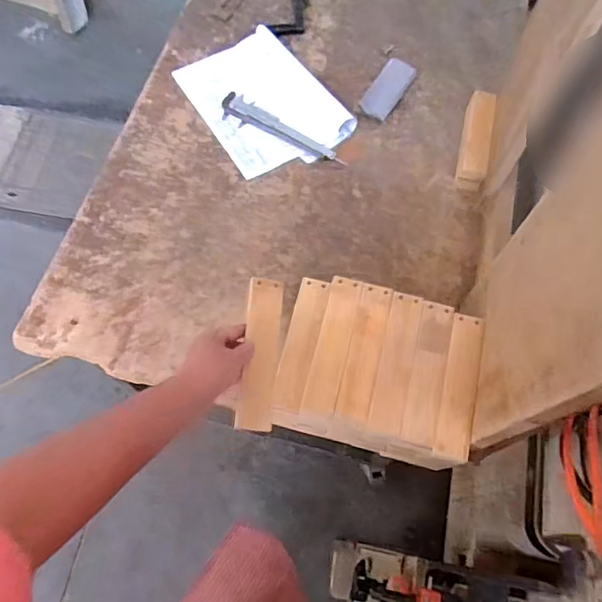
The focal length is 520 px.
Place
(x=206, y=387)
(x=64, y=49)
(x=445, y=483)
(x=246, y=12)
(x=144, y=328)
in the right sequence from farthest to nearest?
(x=64, y=49), (x=445, y=483), (x=246, y=12), (x=144, y=328), (x=206, y=387)

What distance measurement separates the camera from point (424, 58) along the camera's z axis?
3.406 ft

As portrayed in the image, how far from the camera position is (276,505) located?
1.33m

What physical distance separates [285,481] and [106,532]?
1.567 feet

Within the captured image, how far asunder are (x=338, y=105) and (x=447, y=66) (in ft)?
0.83

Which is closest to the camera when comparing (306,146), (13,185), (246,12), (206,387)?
(206,387)

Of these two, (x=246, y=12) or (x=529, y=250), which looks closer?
(x=529, y=250)

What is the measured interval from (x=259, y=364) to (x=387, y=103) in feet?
2.06

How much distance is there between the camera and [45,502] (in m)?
0.37

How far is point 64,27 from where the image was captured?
6.656 ft

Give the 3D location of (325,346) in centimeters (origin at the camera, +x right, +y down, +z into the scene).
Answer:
(3.1, 5.8, 65.6)

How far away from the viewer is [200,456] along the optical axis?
1.30 metres

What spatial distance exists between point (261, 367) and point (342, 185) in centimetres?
45.8

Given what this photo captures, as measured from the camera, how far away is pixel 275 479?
4.407 ft

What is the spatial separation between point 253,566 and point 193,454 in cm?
67.4

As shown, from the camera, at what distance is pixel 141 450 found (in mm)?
465

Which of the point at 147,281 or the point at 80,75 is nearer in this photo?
the point at 147,281

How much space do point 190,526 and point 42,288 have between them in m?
0.73

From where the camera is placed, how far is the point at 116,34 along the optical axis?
79.22 inches

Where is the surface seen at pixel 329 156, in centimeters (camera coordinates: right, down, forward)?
(5.3, -26.5, 95.3)

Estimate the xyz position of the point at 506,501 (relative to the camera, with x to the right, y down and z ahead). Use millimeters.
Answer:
(360, 350, 908)

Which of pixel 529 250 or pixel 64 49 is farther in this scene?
pixel 64 49

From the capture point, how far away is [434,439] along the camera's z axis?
24.13 inches
